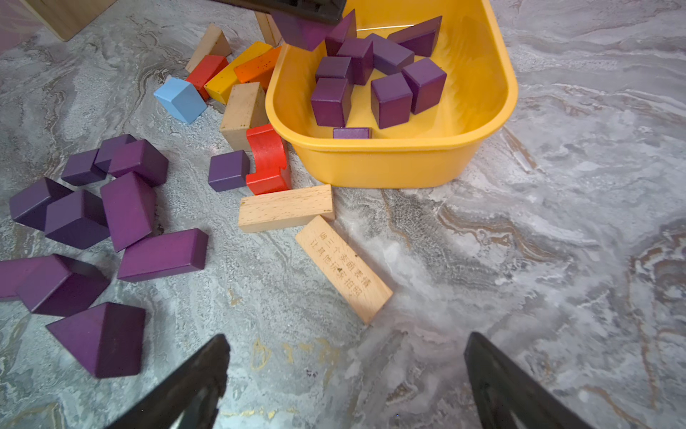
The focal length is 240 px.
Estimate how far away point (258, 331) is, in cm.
16.4
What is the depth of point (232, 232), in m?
0.201
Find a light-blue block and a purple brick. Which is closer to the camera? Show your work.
Light-blue block: pixel (179, 97), depth ≈ 25.1 cm
Purple brick: pixel (168, 255), depth ≈ 18.2 cm
Compare the depths: 18.2 < 25.1
Answer: purple brick
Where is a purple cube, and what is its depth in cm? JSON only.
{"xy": [391, 94], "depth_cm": 20.5}
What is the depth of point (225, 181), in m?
0.210
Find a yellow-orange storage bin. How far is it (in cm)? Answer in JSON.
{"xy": [418, 154], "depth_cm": 14.8}
